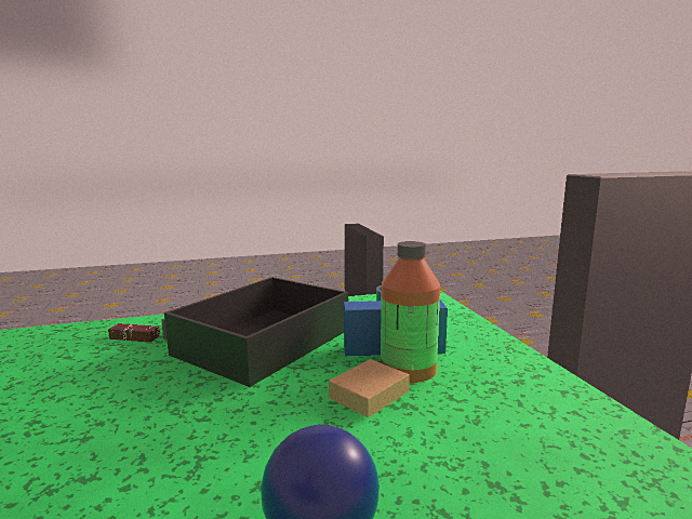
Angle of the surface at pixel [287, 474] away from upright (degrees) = 42
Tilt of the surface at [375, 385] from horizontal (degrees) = 0
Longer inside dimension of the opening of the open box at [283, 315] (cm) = 18
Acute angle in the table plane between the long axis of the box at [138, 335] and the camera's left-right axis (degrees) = 11
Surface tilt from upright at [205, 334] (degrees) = 0
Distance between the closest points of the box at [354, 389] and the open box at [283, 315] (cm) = 8
